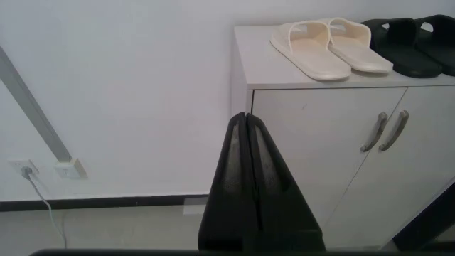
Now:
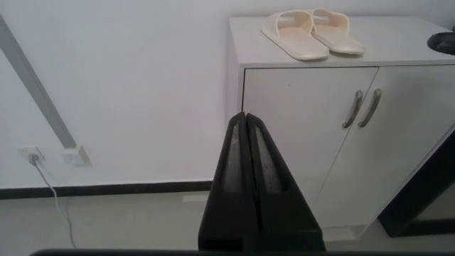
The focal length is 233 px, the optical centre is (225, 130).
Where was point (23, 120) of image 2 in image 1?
[13, 133]
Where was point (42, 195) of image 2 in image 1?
[36, 207]
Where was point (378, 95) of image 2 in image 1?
[404, 117]
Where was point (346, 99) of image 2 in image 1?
[367, 121]
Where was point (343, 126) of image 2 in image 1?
[362, 150]
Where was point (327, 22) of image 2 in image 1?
[343, 32]
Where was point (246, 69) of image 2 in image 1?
[255, 90]
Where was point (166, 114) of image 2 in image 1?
[166, 126]
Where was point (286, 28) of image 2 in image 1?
[298, 39]
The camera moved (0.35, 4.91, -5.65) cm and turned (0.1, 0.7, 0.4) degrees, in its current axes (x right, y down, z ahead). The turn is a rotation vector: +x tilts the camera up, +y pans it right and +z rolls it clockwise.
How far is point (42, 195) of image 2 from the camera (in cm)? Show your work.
Match in image 1: (36, 207)
Lens distortion: small
With the camera's turn undone = (36, 207) rotated by (-0.1, -0.7, -0.4) degrees = (32, 210)
Shift in y = 210 - 195 = 15 px
Pixels from centre = 210 - 130 = 80 px
Depth = (focal length * move down - pixels from centre * move ahead) / shift = (233 * 4.91 - 80 * (-5.65)) / 15 = (1144.03 - (-452)) / 15 = 1596.03 / 15 = 106.4 cm
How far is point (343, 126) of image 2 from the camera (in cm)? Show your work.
Match in image 1: (362, 150)
Lens distortion: small
With the camera's turn undone = (362, 150) rotated by (-0.1, -0.7, -0.4) degrees = (358, 149)
Shift in y = 149 - 126 = 23 px
Pixels from centre = 149 - 130 = 19 px
Depth = (focal length * move down - pixels from centre * move ahead) / shift = (233 * 4.91 - 19 * (-5.65)) / 23 = (1144.03 - (-107.35)) / 23 = 1251.38 / 23 = 54.4 cm
